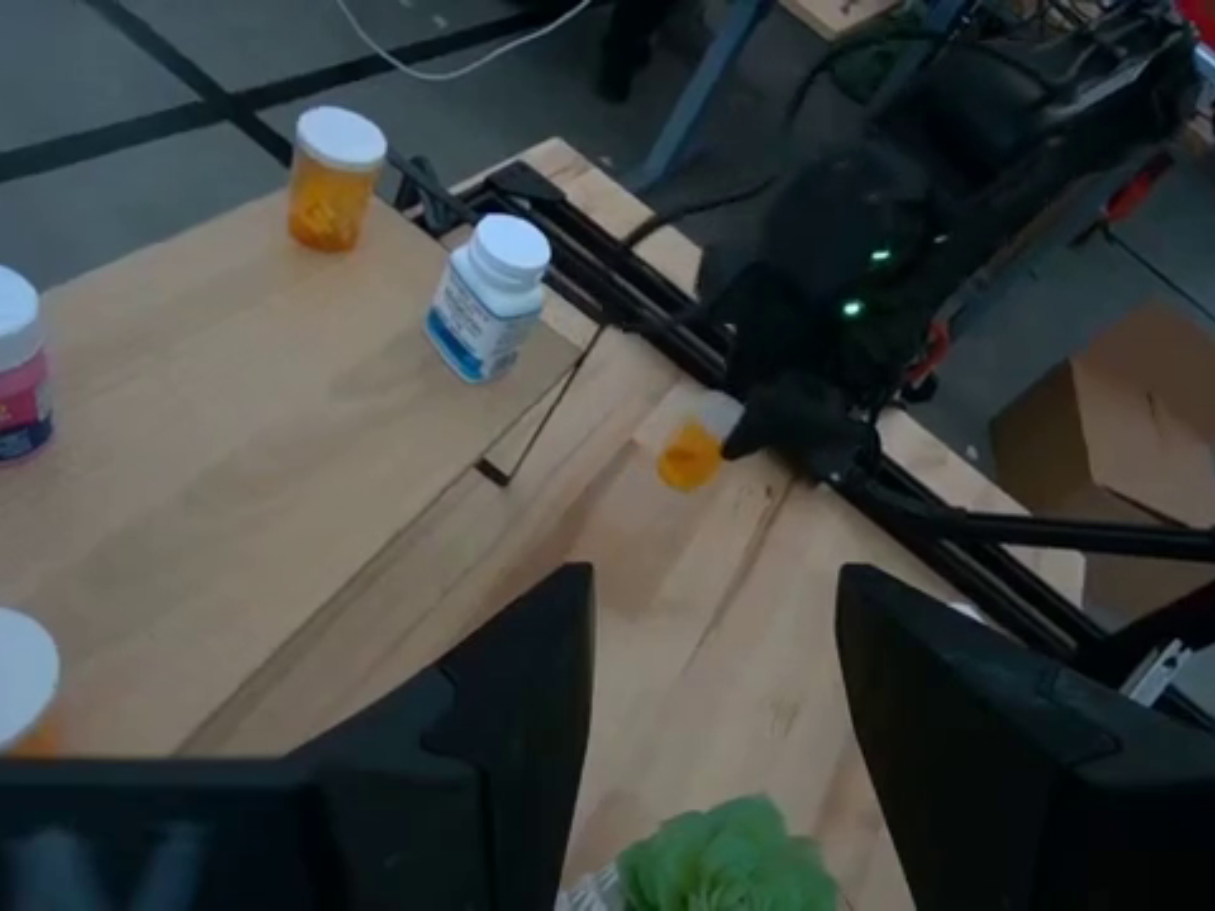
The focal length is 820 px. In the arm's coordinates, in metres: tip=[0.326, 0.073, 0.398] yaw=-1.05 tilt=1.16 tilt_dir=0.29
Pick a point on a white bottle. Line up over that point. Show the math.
White bottle: at (487, 299)
Where the gripper would land: below the picture
Offset right in the picture ≈ -0.012 m
Offset up in the picture ≈ 0.284 m
Picture right, in the arm's axes = (cos(yaw), sin(yaw)) = (cos(-1.05), sin(-1.05)) = (0.498, -0.867)
Picture up, in the arm's axes = (-sin(yaw), cos(yaw)) = (0.867, 0.498)
Move = offset right × picture right + offset up × picture up = -0.012 × (0.498, -0.867) + 0.284 × (0.867, 0.498) = (0.240, 0.152) m
Target = tip + move = (0.326, 0.073) + (0.240, 0.152) = (0.566, 0.225) m
Distance to move = √(0.240² + 0.152²) = 0.284 m
Lined up before moving (within 0.02 m)? 0.284 ≥ 0.02, so no
